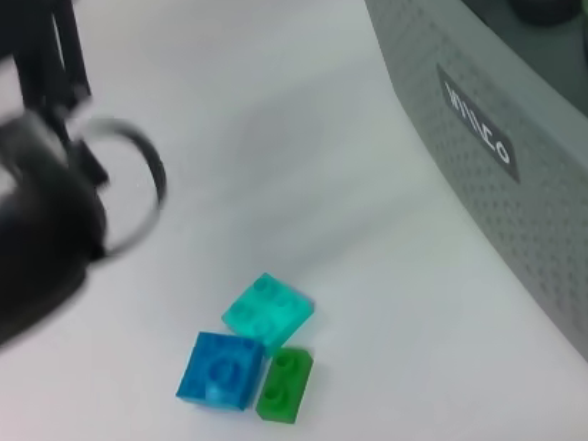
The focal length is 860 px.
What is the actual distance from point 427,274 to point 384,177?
0.219 ft

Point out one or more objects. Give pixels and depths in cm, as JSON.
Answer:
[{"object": "teal block", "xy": [269, 308], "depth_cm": 40.7}, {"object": "bin", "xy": [535, 187], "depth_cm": 28.5}]

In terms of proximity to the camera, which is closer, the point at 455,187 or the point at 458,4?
the point at 458,4

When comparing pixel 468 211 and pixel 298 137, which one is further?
pixel 298 137

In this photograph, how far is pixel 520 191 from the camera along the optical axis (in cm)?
30.4

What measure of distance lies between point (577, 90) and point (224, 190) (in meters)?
0.195

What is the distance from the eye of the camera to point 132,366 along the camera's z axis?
1.392ft

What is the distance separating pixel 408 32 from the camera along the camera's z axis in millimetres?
349

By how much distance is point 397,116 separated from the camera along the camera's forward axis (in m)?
0.468

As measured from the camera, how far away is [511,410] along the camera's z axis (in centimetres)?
34.8

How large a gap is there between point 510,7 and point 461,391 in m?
0.234

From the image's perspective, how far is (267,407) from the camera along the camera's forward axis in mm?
375

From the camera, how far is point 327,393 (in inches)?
14.96

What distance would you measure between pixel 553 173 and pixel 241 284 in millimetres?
206

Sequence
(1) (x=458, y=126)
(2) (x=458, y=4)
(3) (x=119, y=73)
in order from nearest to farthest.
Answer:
(2) (x=458, y=4)
(1) (x=458, y=126)
(3) (x=119, y=73)

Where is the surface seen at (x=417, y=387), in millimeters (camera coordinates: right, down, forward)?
(52, 71, 367)

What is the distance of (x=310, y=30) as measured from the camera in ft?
1.765

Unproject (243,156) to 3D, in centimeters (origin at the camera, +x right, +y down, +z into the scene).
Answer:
(-2.9, -3.6, 48.8)
